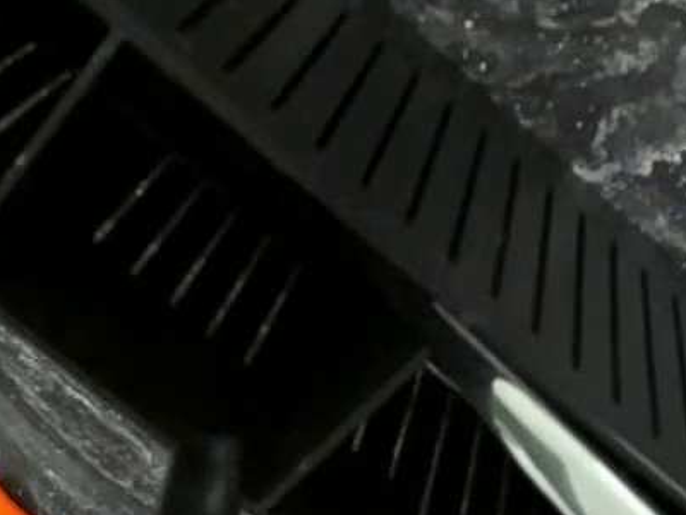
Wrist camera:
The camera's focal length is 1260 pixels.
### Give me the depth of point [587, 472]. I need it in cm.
I'd say 21.7 cm.

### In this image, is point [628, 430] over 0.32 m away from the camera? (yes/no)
no

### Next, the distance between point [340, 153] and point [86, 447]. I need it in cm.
Around 19.6 cm.

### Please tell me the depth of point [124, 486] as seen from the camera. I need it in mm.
Its depth is about 382 mm.

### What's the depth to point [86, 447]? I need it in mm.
Maybe 379 mm.

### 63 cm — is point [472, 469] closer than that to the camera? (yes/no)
yes

